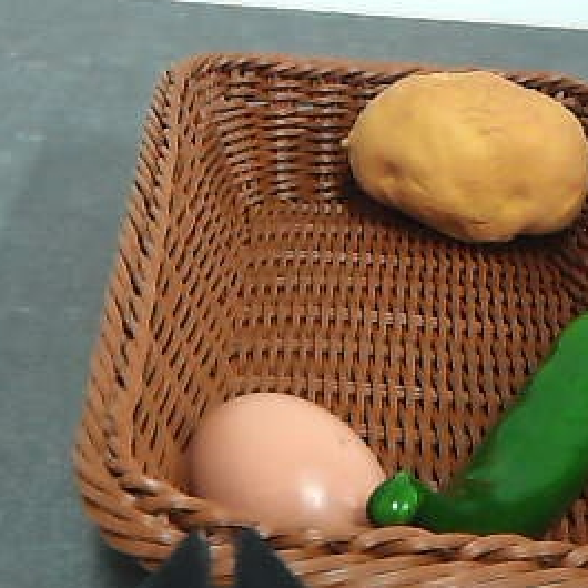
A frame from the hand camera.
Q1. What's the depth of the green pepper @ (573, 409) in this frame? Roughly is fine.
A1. 28 centimetres.

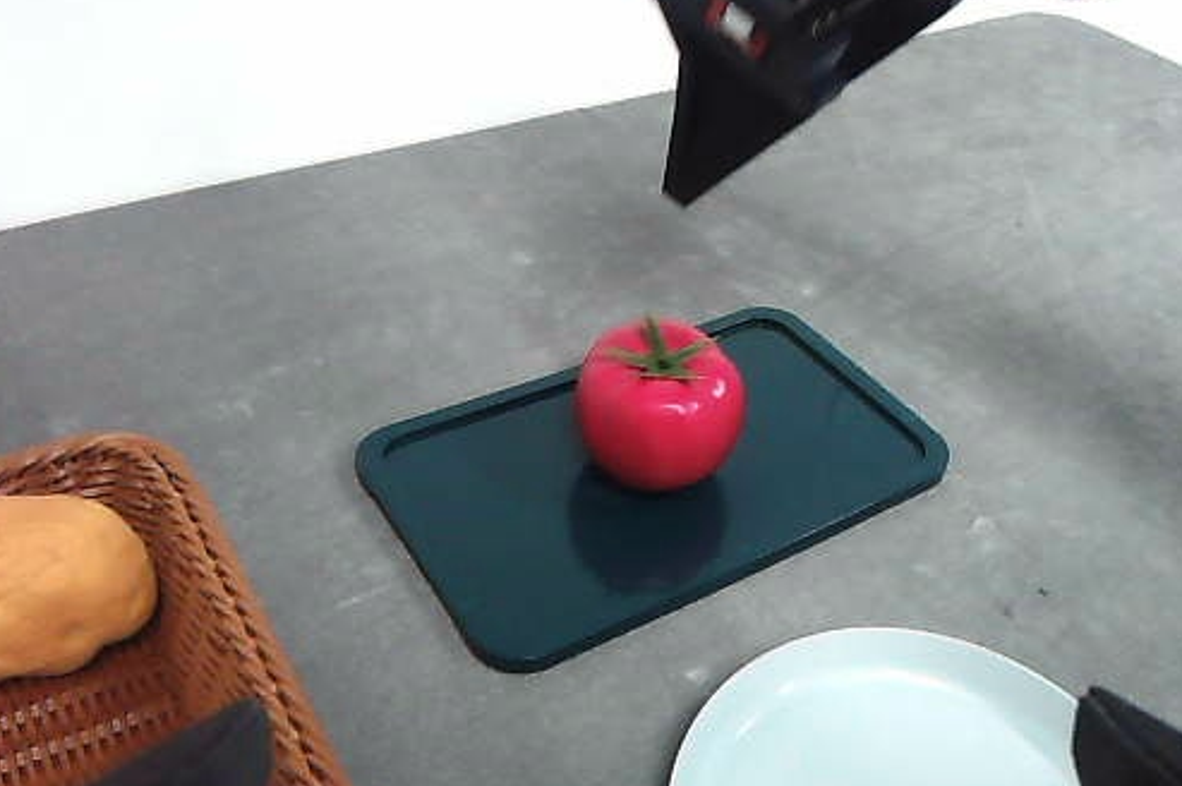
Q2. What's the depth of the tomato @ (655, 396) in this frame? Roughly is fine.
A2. 49 centimetres.

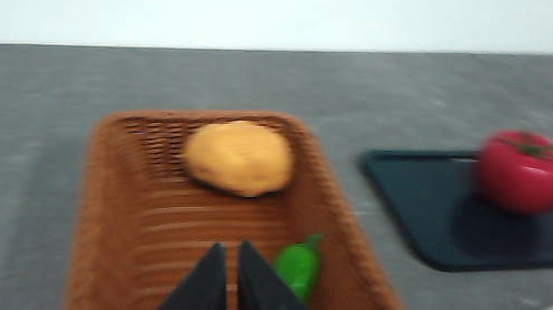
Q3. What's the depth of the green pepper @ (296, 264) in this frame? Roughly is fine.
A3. 35 centimetres.

